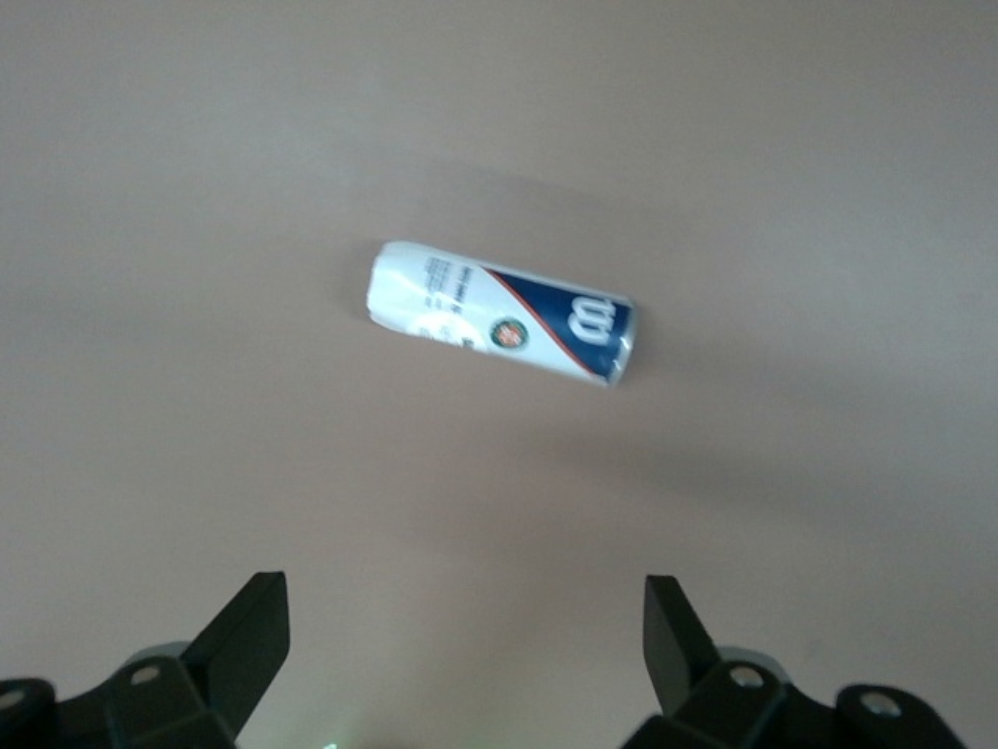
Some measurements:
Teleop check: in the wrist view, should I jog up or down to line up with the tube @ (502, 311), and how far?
That's 3.5 inches up, gripper frame.
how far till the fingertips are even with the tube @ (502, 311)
12.6 inches forward.
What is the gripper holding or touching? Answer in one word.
Nothing
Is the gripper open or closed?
The gripper is open, with its two fingers spread apart.
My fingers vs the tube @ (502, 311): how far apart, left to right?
0.4 inches to the right.
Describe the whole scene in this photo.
A white and dark blue cylindrical item with an orange-red stripe and a small round emblem lies on its side on a plain greyish-beige surface. Two black gripper fingers reach in from the bottom corners of the view. The rest of the surface is bare, with soft shadows and faint reflections.
